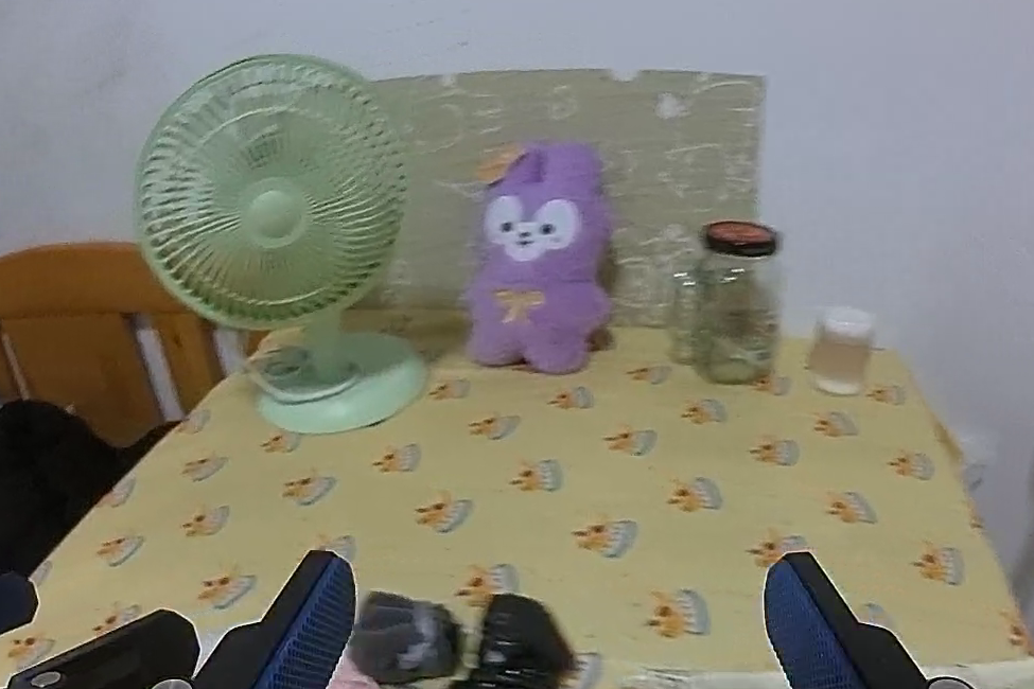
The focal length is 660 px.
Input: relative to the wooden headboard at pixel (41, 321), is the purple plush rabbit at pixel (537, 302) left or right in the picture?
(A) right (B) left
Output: A
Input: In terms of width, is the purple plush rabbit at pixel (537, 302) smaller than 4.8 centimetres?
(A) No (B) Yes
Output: A
